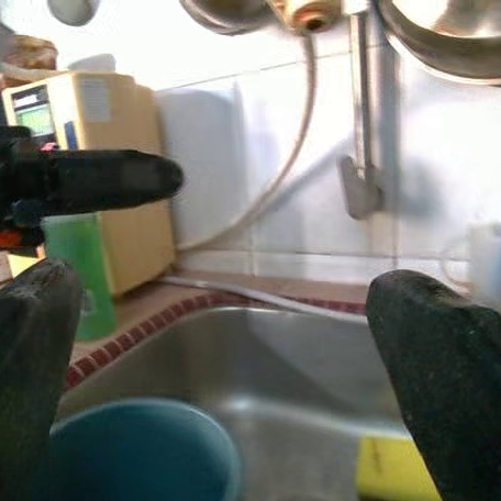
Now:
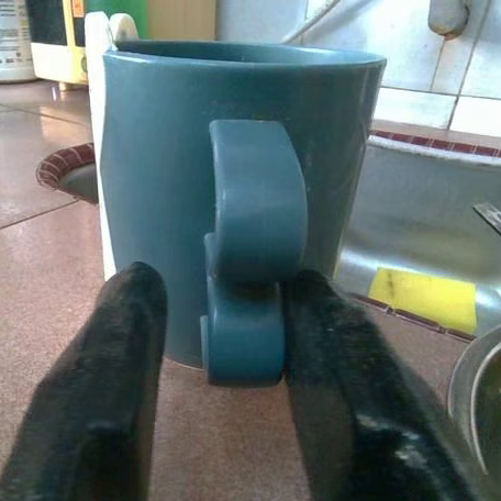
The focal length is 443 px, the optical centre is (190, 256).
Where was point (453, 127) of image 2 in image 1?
hidden
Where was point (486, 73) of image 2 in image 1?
[412, 238]
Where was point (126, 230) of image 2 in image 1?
out of view
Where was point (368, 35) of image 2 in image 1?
[304, 214]
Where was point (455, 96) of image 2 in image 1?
[392, 258]
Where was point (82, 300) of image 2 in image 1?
out of view
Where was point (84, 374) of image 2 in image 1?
on the gripper
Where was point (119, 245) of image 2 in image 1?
out of view
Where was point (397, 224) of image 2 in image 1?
[369, 388]
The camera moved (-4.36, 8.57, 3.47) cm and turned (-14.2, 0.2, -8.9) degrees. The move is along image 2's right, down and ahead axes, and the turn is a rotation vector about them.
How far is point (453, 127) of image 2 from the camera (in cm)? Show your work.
Same point in image 1: hidden, so can't triangulate
Estimated depth ≈ 49.5 cm
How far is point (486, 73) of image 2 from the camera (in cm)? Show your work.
Same point in image 1: (412, 238)
Lens distortion: small
With the camera's turn undone = (412, 238) rotated by (14.2, -0.2, 8.9) degrees = (426, 162)
Shift in y = 162 − 73 = 89 px
Pixels from centre = 162 − 256 = -94 px
Depth = (focal length × move down − pixels from centre × move ahead) / shift = (443 × 8.57 − (-94) × 3.47) / 89 = (3796.51 − (-326.18)) / 89 = 4122.69 / 89 = 46.3 cm
